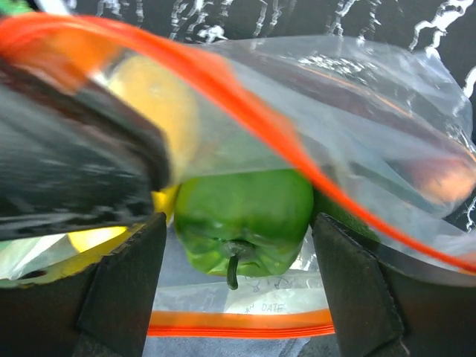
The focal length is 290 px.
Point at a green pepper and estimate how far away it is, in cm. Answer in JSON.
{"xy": [245, 212], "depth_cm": 14.0}
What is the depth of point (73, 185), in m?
0.045
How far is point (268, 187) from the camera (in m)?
0.144
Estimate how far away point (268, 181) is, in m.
0.145
